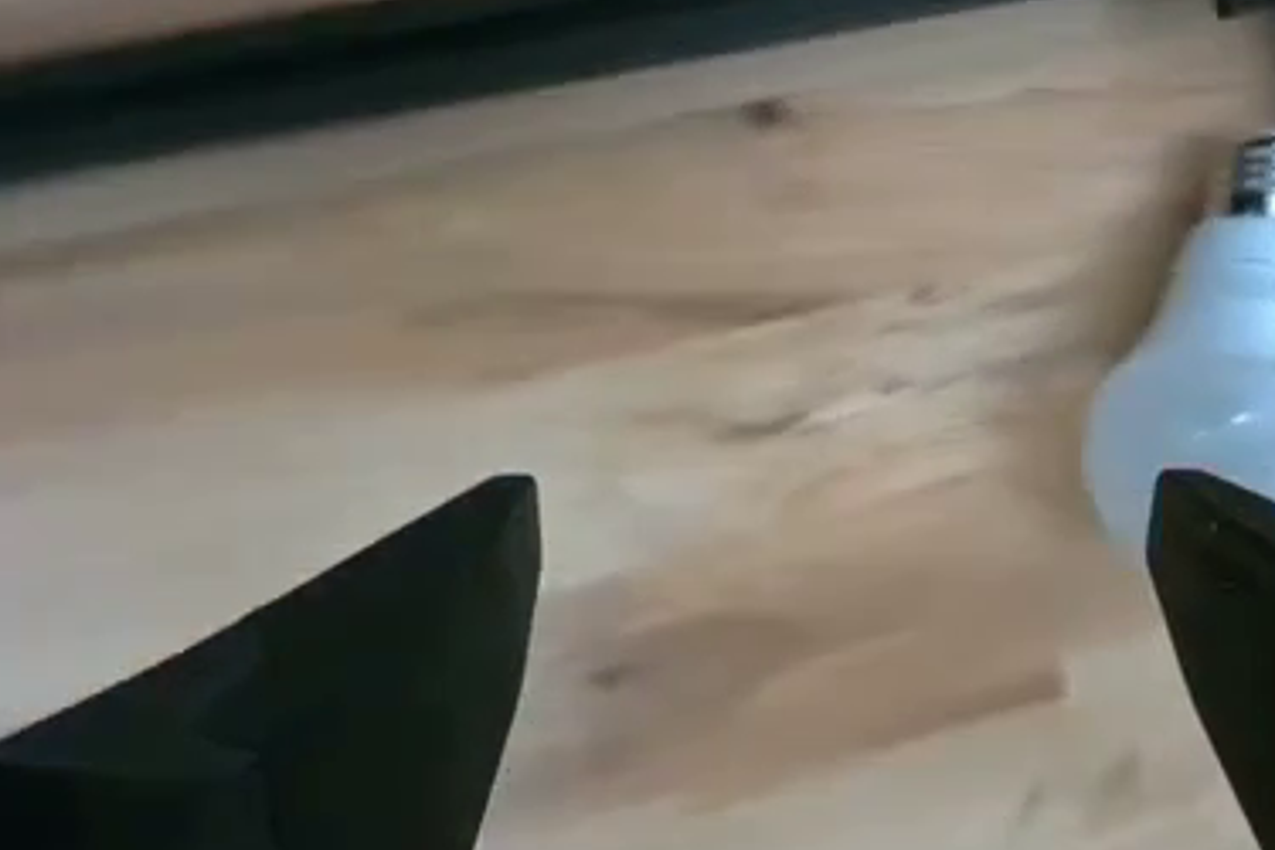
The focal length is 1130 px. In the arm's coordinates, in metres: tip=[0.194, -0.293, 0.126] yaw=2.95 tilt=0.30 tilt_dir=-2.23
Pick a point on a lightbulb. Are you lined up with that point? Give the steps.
Lightbulb: at (1242, 392)
Spot straight below the gripper: (739, 366)
Gap right in the image ≈ 0.097 m
Gap up in the image ≈ -0.003 m
Image right, in the arm's axes = (cos(yaw), sin(yaw)) = (cos(2.95), sin(2.95)) = (-0.982, 0.190)
Image up, in the arm's axes = (-sin(yaw), cos(yaw)) = (-0.190, -0.982)
Move = gap right × image right + gap up × image up = 0.097 × (-0.982, 0.190) + (-0.003) × (-0.190, -0.982) = (-0.095, 0.021) m
Goal = tip + move = (0.194, -0.293) + (-0.095, 0.021) = (0.099, -0.272) m
Length of the move = √((-0.095)² + 0.021²) = 0.097 m
Lined up (within 0.02 m)? 0.097 ≥ 0.02, so no
